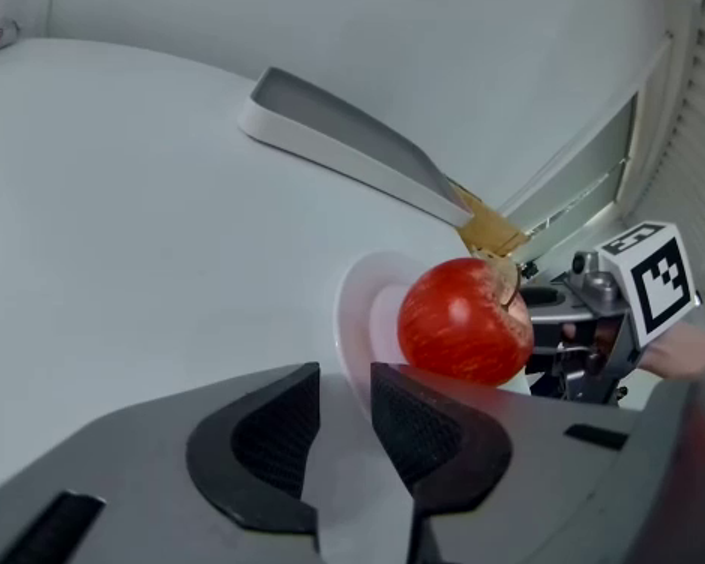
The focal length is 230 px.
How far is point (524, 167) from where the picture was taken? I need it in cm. 92.3 centimetres
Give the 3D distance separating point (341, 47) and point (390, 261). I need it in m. 0.539 metres
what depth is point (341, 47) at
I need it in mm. 354 millimetres
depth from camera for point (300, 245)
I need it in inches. 6.1 inches
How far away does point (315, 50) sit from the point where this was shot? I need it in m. 0.347 metres
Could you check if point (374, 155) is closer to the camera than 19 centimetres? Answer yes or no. no
